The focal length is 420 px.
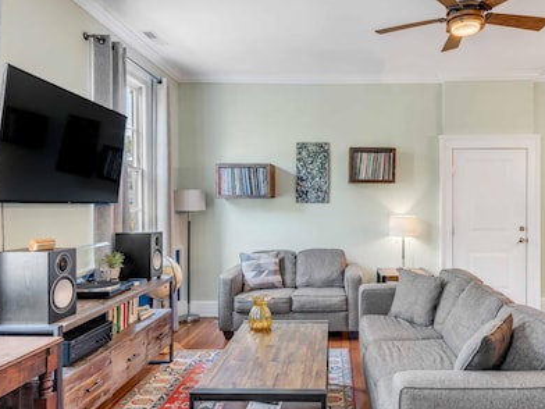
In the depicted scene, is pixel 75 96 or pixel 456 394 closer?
pixel 456 394

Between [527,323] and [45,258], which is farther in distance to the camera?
[45,258]

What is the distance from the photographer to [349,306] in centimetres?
400

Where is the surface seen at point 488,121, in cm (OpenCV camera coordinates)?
(252, -97, 456)

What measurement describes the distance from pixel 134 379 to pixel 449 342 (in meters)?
2.40

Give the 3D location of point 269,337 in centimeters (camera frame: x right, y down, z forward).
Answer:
(-1, 87, 279)

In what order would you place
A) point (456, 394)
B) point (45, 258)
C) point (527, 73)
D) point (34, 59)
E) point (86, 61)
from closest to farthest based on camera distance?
1. point (456, 394)
2. point (45, 258)
3. point (34, 59)
4. point (86, 61)
5. point (527, 73)

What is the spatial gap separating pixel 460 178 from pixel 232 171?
263 centimetres

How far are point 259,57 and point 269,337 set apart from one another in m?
2.86

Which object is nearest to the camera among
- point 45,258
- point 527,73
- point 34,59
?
point 45,258

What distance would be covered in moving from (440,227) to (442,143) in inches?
38.5

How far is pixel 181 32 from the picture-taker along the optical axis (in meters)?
3.85

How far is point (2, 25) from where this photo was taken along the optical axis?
257 centimetres

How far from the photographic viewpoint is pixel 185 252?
5106mm

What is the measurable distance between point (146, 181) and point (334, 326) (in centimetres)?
238

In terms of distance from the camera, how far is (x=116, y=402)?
3.00 m

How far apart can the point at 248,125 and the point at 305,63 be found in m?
1.02

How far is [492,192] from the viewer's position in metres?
4.57

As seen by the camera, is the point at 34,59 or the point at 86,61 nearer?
the point at 34,59

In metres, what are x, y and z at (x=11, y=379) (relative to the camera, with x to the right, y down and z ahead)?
(-1.05, 0.72, 1.91)

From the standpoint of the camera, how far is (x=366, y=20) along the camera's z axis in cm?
335

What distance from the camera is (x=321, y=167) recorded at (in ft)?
16.0

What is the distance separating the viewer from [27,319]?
2337 millimetres
